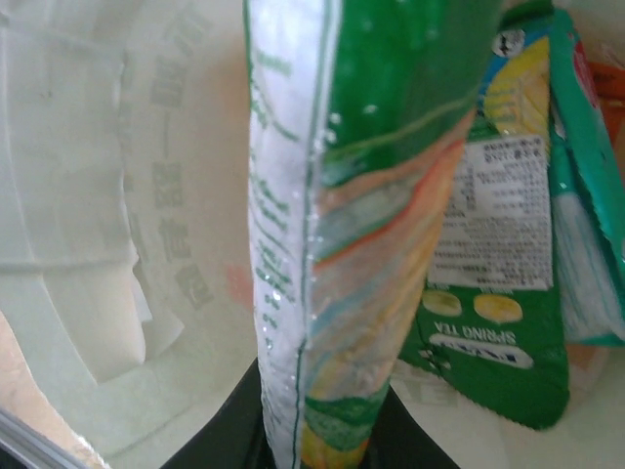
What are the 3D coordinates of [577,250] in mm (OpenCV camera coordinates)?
(100, 7, 143)

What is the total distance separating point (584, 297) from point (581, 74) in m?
0.083

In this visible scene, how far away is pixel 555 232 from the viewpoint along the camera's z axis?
0.483ft

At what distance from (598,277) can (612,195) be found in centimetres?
3.0

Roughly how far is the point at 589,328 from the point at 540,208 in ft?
0.163

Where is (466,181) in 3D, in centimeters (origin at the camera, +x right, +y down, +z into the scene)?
(6.4, -2.1, 15.7)

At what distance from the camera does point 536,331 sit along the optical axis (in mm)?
153

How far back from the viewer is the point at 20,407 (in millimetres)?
498

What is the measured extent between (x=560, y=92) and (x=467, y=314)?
0.093 meters

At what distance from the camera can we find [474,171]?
0.509 feet

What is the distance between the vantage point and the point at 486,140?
0.152m

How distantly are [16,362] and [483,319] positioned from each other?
580 millimetres

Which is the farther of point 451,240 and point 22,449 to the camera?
point 22,449

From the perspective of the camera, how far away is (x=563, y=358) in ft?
0.498

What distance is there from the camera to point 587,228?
0.141 m

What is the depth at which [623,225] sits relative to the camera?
13.8 cm

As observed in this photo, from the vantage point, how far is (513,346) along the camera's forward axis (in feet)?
0.517

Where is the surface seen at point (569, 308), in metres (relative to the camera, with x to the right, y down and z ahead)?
(0.101, 0.030, 0.149)

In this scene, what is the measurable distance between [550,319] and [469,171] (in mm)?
67

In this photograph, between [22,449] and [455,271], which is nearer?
[455,271]
